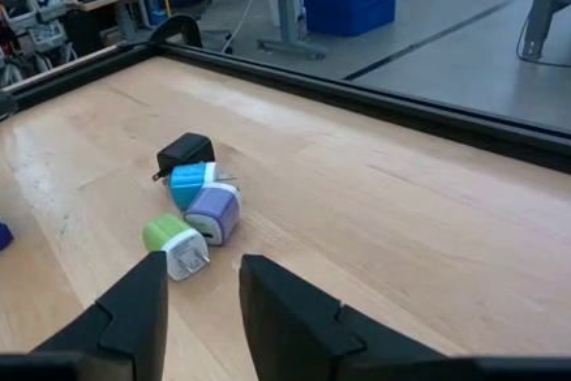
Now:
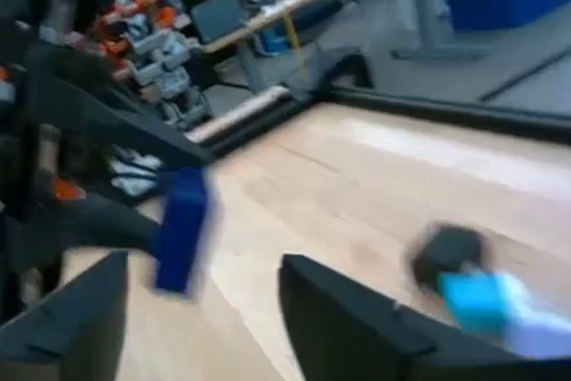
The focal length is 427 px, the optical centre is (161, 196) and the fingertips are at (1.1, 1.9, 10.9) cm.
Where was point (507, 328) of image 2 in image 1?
[197, 194]
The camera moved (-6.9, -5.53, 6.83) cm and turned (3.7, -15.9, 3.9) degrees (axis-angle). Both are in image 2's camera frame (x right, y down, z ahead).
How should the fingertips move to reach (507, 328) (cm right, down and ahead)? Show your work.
Same point in image 1: (197, 194)
Lens distortion: small
With the camera's turn undone = (197, 194) rotated by (-3.7, 15.9, -3.9) degrees = (323, 216)
Parallax in x = 323 - 507 = -184 px
Pixels from centre = 323 - 161 = 162 px
Depth = (focal length * move right - pixels from centre * move ahead) / parallax = (427 * (-6.9) - 162 * 6.83) / (-184) = (-2946.3 - 1106.46) / (-184) = -4052.76 / (-184) = 22.0 cm
Right of the camera ≈ 18.0 cm
Down from the camera ≈ 6.9 cm
From the fingertips = (right, down, depth) - fingertips = (18.0, 6.9, 22.0) - (1.1, 1.9, 10.9) = (16.9, 5.0, 11.1) cm
Between the fingers? no
